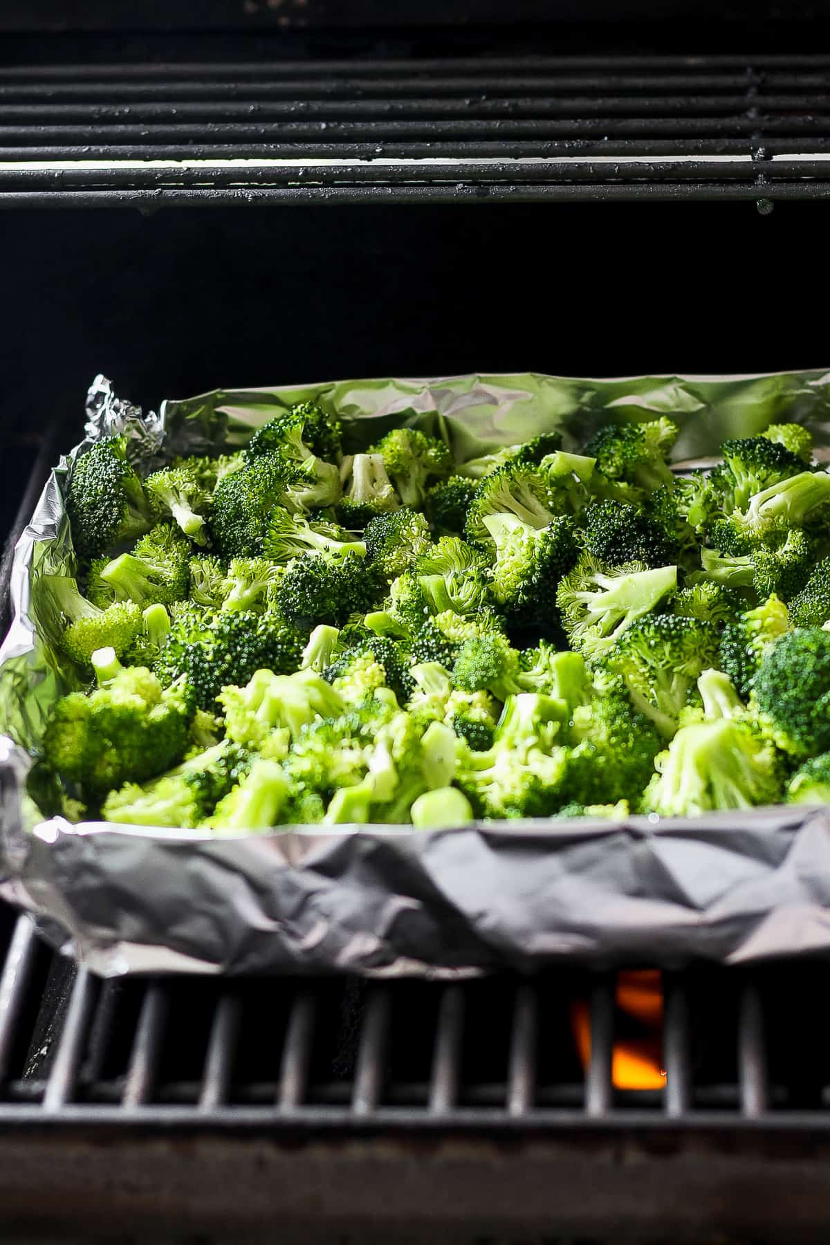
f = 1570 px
| est. distance the light green broccoli stem at (x=254, y=799) to the metal grill bar at (x=600, y=1050) | 131 millimeters |
| the light green broccoli stem at (x=254, y=799) distance to camera | 493 millimeters |
| depth gap the broccoli floret at (x=118, y=732) vs the metal grill bar at (x=600, y=1050) | 72 millimeters |
| point (x=57, y=521) depth estimate | 601 millimeters |
| point (x=737, y=689) depth from viewpoint | 541 millimeters |
